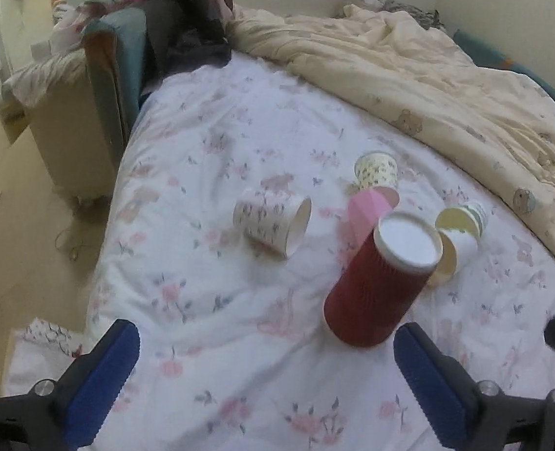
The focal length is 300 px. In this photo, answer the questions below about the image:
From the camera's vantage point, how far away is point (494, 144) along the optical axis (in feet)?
1.707

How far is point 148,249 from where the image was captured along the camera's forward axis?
0.311m

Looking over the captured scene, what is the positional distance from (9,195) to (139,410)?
56.38 inches

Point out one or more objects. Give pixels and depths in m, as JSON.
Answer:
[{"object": "flowered bed", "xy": [244, 393], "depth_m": 0.231}, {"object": "floral cup", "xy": [271, 222], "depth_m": 0.317}, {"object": "red cup", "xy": [376, 285], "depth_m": 0.227}]

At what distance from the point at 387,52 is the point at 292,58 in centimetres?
36.4

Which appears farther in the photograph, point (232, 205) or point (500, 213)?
point (500, 213)

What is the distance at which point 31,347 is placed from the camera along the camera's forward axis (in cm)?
47.0

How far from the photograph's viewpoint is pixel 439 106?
0.568 metres

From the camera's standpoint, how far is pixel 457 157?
51.8 centimetres

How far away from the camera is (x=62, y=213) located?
0.940 metres

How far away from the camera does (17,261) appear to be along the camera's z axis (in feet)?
2.584

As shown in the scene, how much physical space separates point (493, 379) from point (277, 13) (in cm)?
169.6

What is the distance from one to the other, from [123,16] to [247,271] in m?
0.513

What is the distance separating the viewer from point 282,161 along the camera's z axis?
477 mm

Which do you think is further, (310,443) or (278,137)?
(278,137)

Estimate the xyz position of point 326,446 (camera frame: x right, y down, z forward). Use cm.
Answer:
(4.4, 18.6, 20.2)

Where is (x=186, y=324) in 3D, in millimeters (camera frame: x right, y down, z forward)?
(-89, 97, 276)
